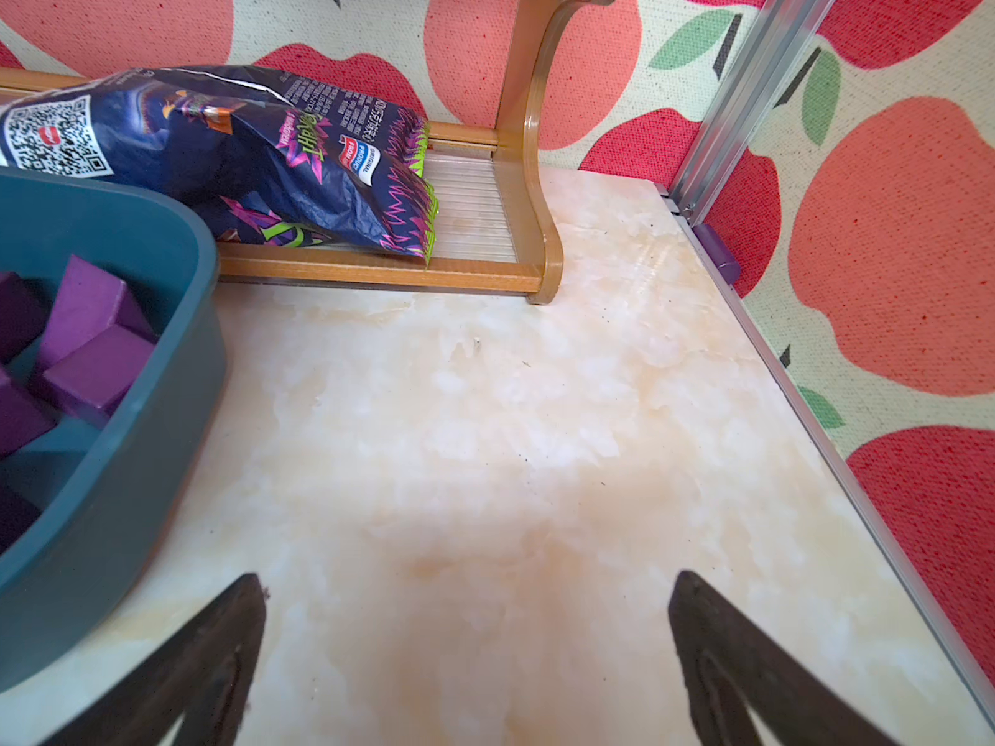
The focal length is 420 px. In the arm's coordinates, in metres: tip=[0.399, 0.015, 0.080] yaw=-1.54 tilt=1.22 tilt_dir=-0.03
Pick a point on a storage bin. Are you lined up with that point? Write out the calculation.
Storage bin: at (120, 517)
Spot straight below the gripper: (434, 657)
Gap right in the image ~ -0.096 m
Gap up in the image ~ 0.022 m
Image right, in the arm's axes = (cos(yaw), sin(yaw)) = (cos(-1.54), sin(-1.54)) = (0.031, -1.000)
Image up, in the arm's axes = (-sin(yaw), cos(yaw)) = (1.000, 0.031)
Move = gap right * image right + gap up * image up = -0.096 * (0.031, -1.000) + 0.022 * (1.000, 0.031) = (0.019, 0.097) m
New position = tip + move = (0.399, 0.015) + (0.019, 0.097) = (0.418, 0.112) m
Distance to move = sqrt(0.019**2 + 0.097**2) = 0.099 m
Lined up (within 0.02 m)? 0.099 >= 0.02, so no
